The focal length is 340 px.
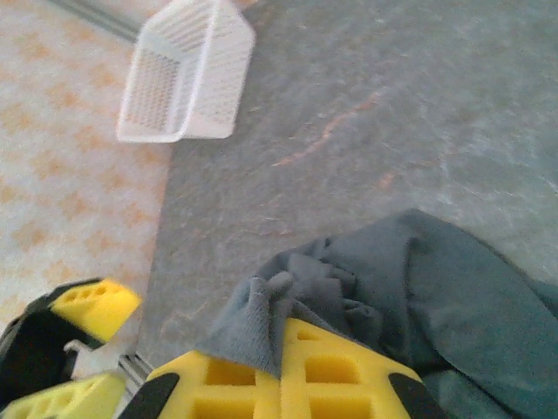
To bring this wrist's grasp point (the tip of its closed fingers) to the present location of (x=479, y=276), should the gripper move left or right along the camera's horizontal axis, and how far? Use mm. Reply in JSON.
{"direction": "right", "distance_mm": 151}

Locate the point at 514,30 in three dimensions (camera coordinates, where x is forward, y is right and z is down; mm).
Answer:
(295, 203, -154)

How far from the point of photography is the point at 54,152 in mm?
679

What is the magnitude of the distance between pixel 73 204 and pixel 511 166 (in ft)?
2.488

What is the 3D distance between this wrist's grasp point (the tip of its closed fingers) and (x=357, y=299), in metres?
0.218

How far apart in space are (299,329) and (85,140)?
780 millimetres

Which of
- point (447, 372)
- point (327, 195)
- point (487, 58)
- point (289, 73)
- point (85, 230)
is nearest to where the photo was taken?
point (447, 372)

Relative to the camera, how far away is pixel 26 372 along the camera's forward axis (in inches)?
9.49

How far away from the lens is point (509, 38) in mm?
297

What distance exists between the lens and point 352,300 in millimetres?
279

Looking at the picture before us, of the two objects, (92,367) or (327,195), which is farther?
(92,367)

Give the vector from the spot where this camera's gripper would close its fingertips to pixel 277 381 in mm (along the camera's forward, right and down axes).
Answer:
(-32, -1, -4)

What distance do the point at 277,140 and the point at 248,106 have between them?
111 millimetres

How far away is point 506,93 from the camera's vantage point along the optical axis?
291 mm

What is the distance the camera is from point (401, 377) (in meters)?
0.062

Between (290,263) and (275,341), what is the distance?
283 mm

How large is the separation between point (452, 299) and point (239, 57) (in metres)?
0.485

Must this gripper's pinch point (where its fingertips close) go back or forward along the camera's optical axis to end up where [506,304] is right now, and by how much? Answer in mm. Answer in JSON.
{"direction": "forward", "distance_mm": 146}

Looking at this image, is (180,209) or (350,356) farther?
(180,209)

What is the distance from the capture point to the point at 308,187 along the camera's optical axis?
1.448 feet

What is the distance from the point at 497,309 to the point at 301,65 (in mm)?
397

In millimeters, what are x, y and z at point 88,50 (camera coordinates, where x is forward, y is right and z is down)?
(715, -411, -331)

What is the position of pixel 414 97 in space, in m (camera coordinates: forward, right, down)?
(0.354, 0.138, -0.114)

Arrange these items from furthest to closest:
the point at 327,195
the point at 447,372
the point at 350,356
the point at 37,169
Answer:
1. the point at 37,169
2. the point at 327,195
3. the point at 447,372
4. the point at 350,356

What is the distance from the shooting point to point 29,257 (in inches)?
25.84

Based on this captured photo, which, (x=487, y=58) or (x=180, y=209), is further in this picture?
(x=180, y=209)

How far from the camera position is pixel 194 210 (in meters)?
0.643
